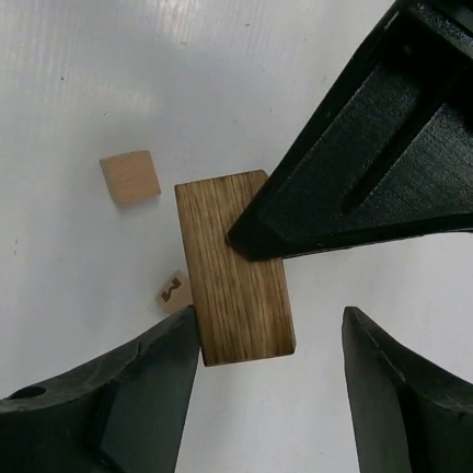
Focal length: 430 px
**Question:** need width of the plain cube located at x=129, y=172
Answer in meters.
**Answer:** 0.031 meters

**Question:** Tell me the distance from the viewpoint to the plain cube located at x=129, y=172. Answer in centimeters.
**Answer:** 27.9 centimeters

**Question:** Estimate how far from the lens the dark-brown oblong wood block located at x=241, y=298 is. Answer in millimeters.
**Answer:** 137 millimeters

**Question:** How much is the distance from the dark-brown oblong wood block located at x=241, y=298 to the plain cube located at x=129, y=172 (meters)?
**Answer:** 0.181 meters

